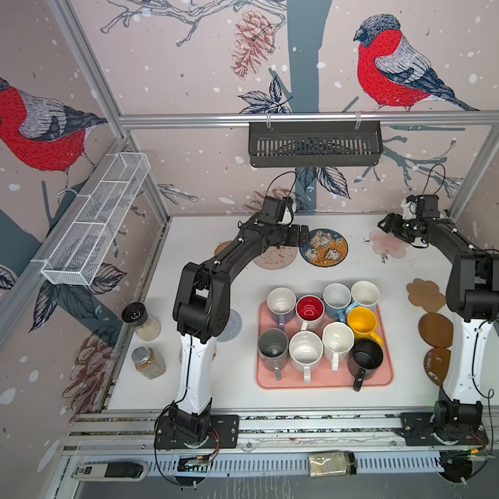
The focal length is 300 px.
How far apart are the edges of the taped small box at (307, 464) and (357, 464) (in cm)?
11.0
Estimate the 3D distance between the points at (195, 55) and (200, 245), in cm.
62.4
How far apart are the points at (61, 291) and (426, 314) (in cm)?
101.4
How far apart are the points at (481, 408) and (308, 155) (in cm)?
85.9
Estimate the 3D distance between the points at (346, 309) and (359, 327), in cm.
8.4
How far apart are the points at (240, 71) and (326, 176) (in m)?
0.468
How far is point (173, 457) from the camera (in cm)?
71.8
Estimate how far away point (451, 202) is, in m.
1.228
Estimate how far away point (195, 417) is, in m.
0.635
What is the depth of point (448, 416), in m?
0.660
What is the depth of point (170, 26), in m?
0.784
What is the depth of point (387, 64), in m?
0.859
